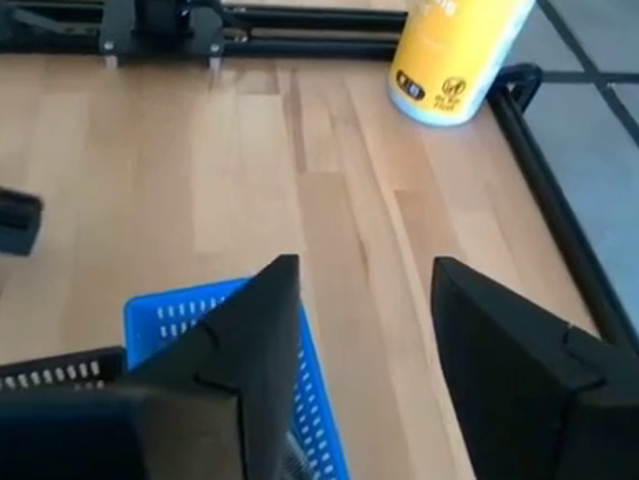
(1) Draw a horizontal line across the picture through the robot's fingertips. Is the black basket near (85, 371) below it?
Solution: Yes.
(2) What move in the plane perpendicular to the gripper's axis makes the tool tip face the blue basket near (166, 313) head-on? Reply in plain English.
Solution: 11.5 cm to the left and 14.9 cm down.
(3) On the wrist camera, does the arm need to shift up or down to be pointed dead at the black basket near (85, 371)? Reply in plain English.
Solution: Camera frame says down.
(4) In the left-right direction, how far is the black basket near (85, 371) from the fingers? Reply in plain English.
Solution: I'd say 15.9 cm to the left.
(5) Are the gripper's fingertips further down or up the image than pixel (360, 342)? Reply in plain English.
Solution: In the image, the gripper's fingertips appear further up.
